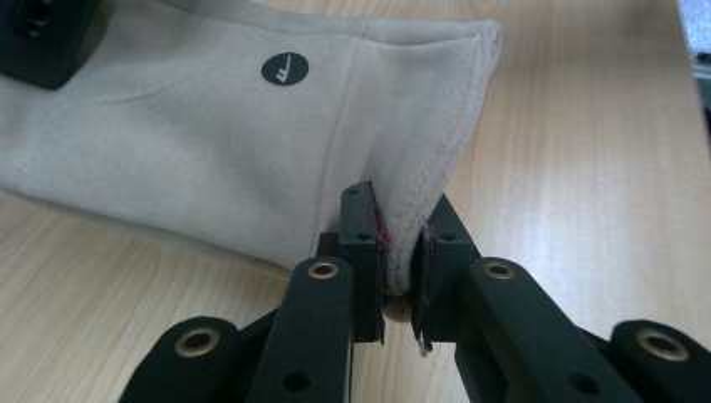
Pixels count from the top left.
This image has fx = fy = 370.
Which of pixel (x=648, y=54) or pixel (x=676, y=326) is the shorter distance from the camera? pixel (x=676, y=326)
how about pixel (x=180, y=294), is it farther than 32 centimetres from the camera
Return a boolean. false
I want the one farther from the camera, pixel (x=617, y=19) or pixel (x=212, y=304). pixel (x=617, y=19)
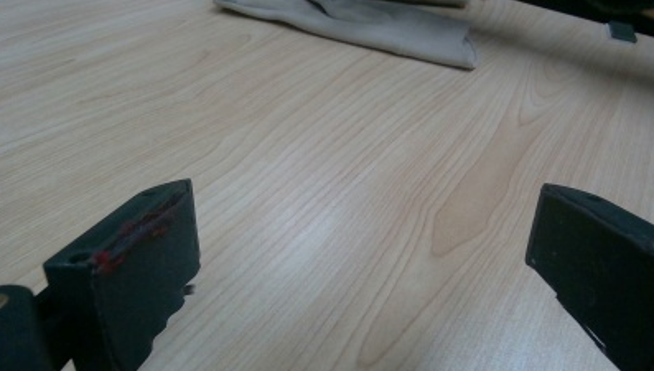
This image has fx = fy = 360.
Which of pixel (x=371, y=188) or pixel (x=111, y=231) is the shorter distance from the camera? pixel (x=111, y=231)
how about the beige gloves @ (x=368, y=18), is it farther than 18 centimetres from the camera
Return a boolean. true
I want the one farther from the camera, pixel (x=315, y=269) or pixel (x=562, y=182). pixel (x=562, y=182)
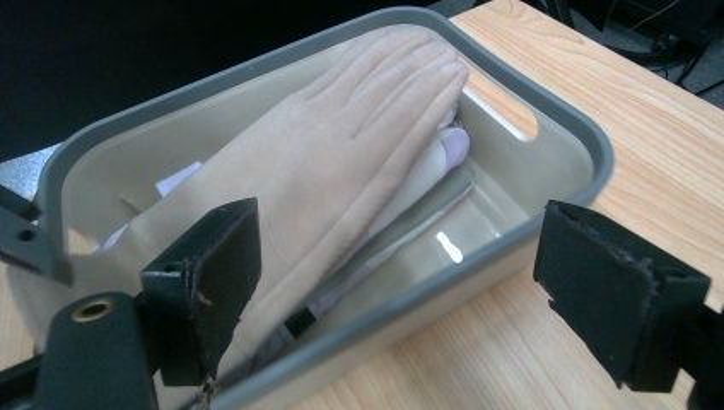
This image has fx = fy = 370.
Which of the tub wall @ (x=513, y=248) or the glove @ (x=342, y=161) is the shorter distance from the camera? the tub wall
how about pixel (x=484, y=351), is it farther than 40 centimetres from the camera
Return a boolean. false
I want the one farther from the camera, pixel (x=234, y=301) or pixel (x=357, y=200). pixel (x=357, y=200)
